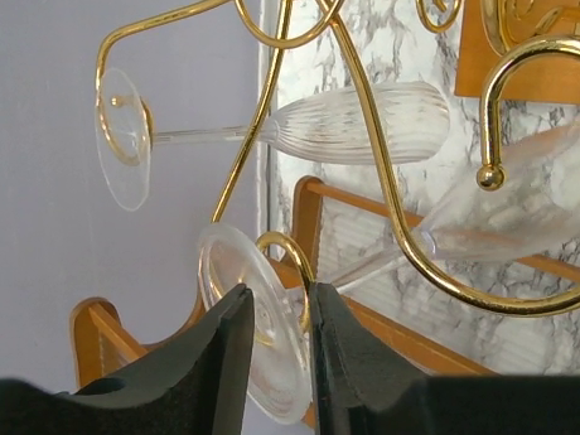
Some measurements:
Out of the spot at column 472, row 131 and the spot at column 416, row 361, the one further from the camera is the spot at column 472, row 131.
The spot at column 511, row 270 lies at a distance from the spot at column 472, row 131 of about 5.2 inches.
The camera is separated from the spot at column 460, row 93 by 17.0 inches.
For the spot at column 511, row 270 versus the spot at column 43, row 412, the deeper object is the spot at column 511, row 270.
The estimated depth of the spot at column 396, row 337 from the camera is 14.1 inches.
Measured from the camera, the spot at column 344, row 264 is 23.8 inches away.
